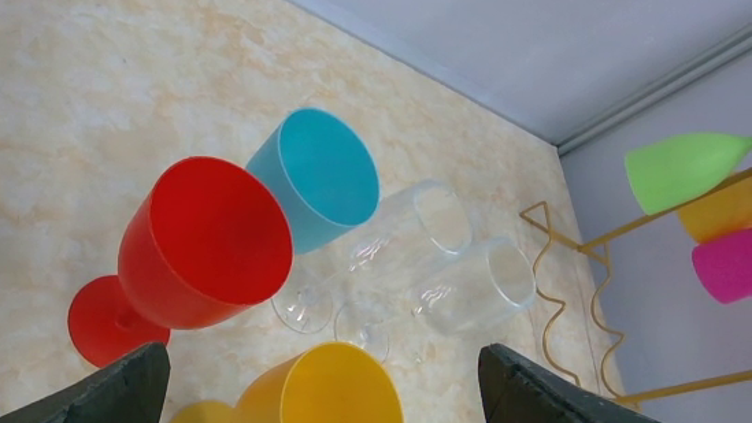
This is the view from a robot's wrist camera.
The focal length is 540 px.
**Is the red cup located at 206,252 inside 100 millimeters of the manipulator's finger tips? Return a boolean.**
False

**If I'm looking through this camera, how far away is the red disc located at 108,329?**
About 382 millimeters

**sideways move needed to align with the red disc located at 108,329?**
Left by 154 millimeters

